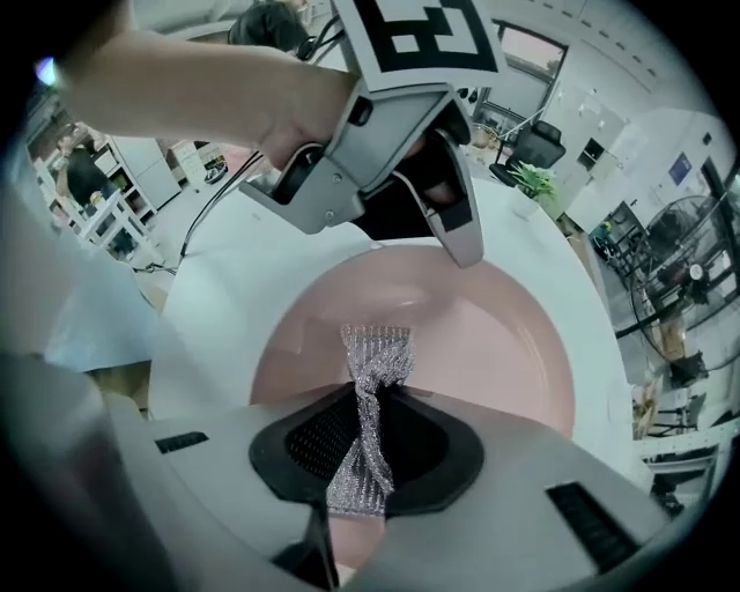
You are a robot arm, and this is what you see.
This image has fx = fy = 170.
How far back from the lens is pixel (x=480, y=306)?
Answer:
~15.1 cm
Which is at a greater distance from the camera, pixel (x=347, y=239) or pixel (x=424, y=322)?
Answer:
pixel (x=347, y=239)
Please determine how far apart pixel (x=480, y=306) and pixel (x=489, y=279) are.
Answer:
~2.8 cm
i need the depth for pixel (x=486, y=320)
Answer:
~14.9 cm
